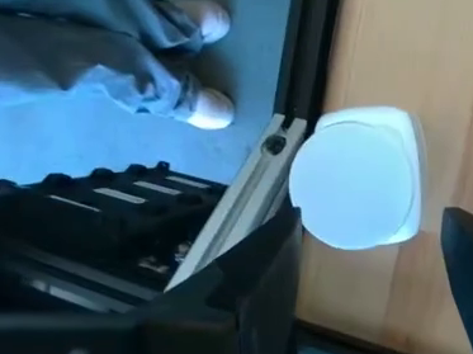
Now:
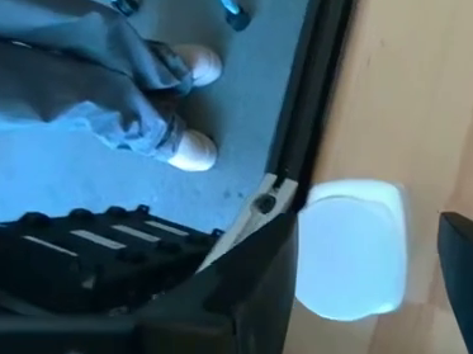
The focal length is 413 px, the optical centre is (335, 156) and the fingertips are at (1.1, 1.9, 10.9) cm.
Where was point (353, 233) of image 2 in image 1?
[360, 159]
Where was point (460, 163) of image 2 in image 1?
out of view
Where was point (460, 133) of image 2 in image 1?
out of view
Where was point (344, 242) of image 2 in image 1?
[351, 169]
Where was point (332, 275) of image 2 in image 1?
[341, 203]
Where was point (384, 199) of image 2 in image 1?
[394, 124]
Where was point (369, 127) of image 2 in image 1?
[377, 58]
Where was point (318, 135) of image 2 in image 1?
[325, 76]
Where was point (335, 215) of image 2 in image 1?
[341, 141]
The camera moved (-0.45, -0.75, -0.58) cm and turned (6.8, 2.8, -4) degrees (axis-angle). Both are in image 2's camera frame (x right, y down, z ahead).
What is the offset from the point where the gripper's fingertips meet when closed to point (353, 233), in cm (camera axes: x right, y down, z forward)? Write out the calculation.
In image 1: (360, 159)
Lens distortion: small
Corrected for the turn = (360, 159) rotated by (-6.8, -2.8, 4) degrees = (338, 209)
Shift in y = 209 − 233 = -24 px
Pixels from centre = 209 − 156 = 53 px
Depth = (focal length × move down − pixels from centre × move ahead) / shift = (413 × (-0.75) − 53 × (-0.58)) / (-24) = (-309.75 − (-30.74)) / (-24) = -279.01 / (-24) = 11.6 cm
Right of the camera = (x − centre x) × depth / focal length = (353 − 335) × 11.6 / 413 = 0.5 cm
Down from the camera = (y − centre y) × depth / focal length = (233 − 156) × 11.6 / 413 = 2.2 cm
From the fingertips = (right, down, depth) − fingertips = (0.5, 2.2, 11.6) − (1.1, 1.9, 10.9) = (-0.6, 0.3, 0.7) cm
Between the fingers? maybe
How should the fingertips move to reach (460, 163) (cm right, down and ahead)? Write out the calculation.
In image 1: out of view, so can't triangulate
Depth ≈ 19.3 cm
Right of the camera = (x − centre x) × depth / focal length = (460 − 335) × 19.3 / 413 = 5.8 cm
Down from the camera = (y − centre y) × depth / focal length = (163 − 156) × 19.3 / 413 = 0.3 cm
From the fingertips = (right, down, depth) − fingertips = (5.8, 0.3, 19.3) − (1.1, 1.9, 10.9) = (4.7, -1.6, 8.4) cm
Between the fingers? no
